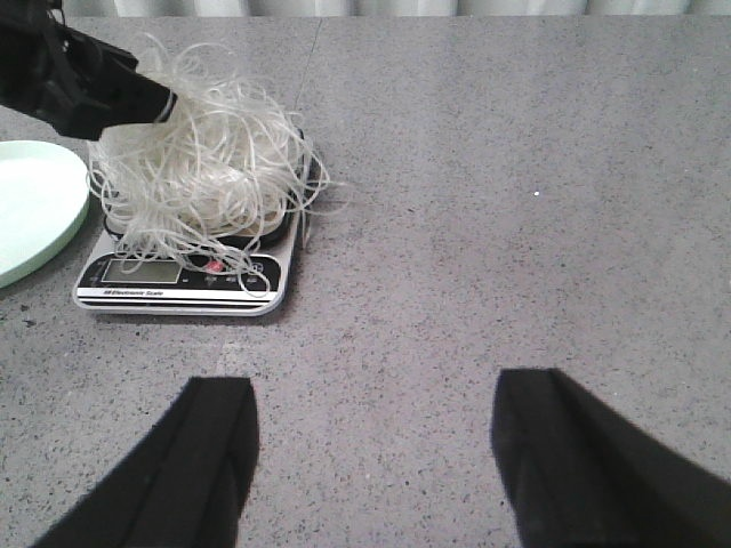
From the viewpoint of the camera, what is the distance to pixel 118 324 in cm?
39.9

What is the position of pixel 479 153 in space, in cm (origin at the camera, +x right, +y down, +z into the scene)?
(10.8, -9.8, 51.7)

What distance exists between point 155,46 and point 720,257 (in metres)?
0.632

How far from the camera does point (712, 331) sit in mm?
377

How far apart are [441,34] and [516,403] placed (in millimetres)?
653

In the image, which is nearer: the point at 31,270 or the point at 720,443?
the point at 720,443

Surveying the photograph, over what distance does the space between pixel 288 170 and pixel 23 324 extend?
8.58 inches

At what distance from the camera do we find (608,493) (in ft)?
0.265

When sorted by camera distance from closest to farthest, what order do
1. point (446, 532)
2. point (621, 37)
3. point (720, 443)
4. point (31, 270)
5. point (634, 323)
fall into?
point (446, 532), point (720, 443), point (634, 323), point (31, 270), point (621, 37)

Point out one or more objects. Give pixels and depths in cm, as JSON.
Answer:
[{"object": "scale", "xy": [171, 280], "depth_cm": 39.6}, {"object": "vermicelli", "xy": [206, 159], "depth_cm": 39.7}]

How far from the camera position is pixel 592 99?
0.569 meters

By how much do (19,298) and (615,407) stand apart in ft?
1.365

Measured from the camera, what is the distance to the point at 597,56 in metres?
0.627

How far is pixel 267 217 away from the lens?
1.359ft

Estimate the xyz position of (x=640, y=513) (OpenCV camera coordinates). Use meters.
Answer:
(0.037, 0.033, 0.075)

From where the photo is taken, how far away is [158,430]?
0.092m

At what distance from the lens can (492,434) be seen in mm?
113

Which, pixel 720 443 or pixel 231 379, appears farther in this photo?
pixel 720 443
